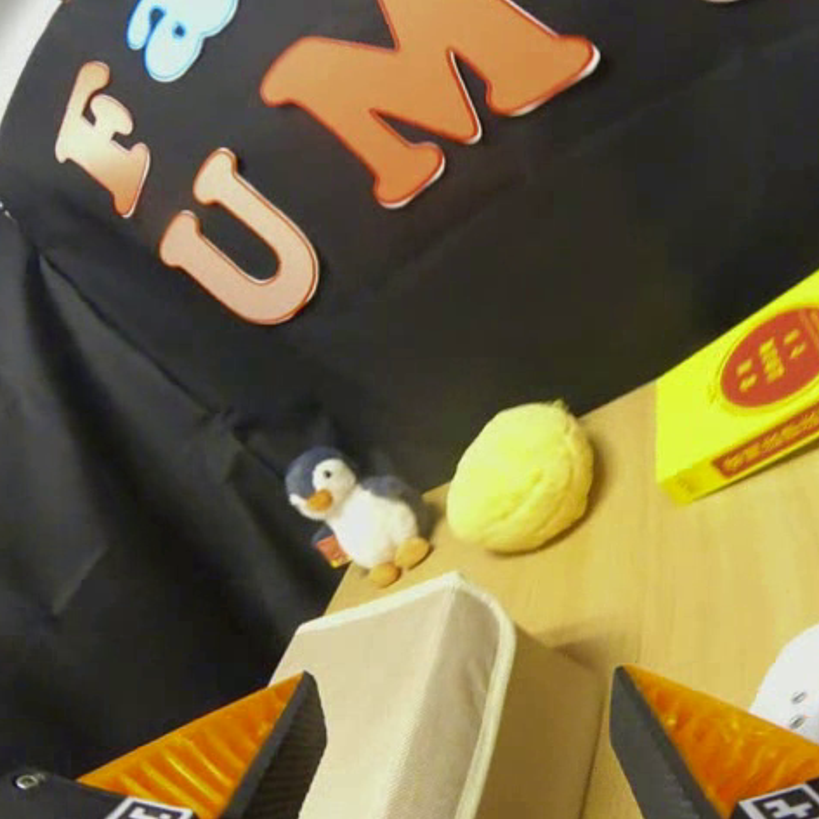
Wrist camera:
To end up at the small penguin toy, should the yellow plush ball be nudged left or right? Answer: Left
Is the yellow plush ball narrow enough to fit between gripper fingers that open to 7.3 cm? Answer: Nope
